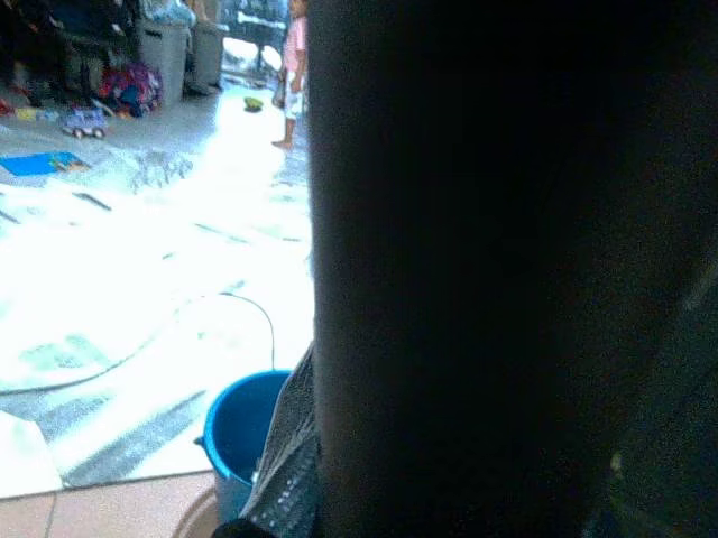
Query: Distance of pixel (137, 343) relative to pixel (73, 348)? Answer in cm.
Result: That's roughly 14.5 cm.
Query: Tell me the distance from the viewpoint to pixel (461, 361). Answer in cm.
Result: Its depth is about 6.1 cm.
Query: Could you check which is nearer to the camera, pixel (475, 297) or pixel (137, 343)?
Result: Pixel (475, 297) is closer.
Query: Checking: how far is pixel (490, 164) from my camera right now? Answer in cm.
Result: I'd say 5.2 cm.
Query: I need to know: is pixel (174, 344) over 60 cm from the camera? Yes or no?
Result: Yes
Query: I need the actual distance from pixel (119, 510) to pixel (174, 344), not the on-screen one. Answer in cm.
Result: I'd say 45.2 cm.
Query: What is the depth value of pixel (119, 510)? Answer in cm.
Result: The depth is 85.8 cm.
